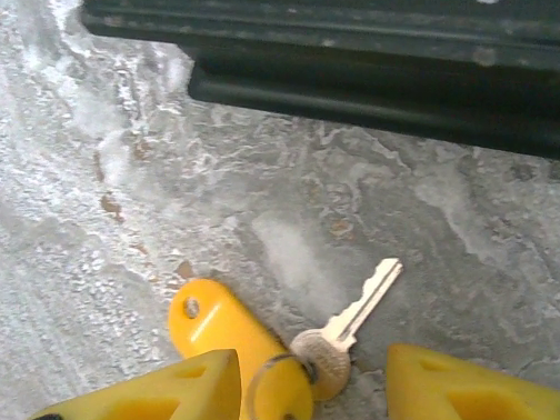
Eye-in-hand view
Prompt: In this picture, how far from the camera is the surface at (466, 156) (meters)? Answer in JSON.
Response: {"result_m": 0.099}

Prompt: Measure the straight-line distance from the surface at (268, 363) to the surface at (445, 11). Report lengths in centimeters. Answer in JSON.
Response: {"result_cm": 8.3}

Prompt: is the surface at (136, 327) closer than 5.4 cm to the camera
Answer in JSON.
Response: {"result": false}

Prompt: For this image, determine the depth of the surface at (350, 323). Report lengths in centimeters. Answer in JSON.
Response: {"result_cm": 10.5}

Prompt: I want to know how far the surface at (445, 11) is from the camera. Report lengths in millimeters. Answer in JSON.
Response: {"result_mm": 65}

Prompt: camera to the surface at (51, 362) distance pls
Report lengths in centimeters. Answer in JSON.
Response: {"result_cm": 13.8}

